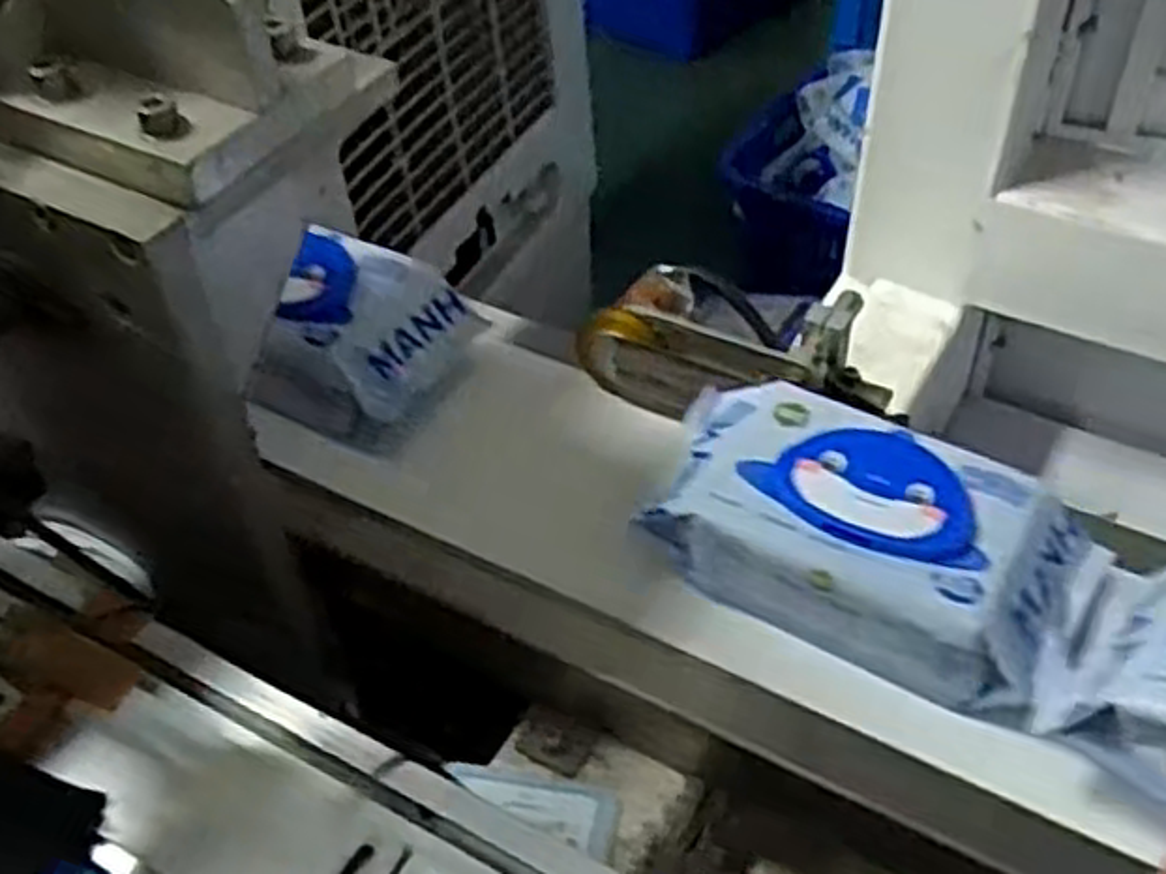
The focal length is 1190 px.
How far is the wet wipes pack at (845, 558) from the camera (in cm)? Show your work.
Edge pixels: (687, 430), (1084, 617)
True span ≈ 22.1 cm
Apparent span = √((1084 - 687)² + (617 - 430)²) = 439 px
Distance = focal length · true span / apparent span = 1190 · 22.1 / 439 = 59.9 cm
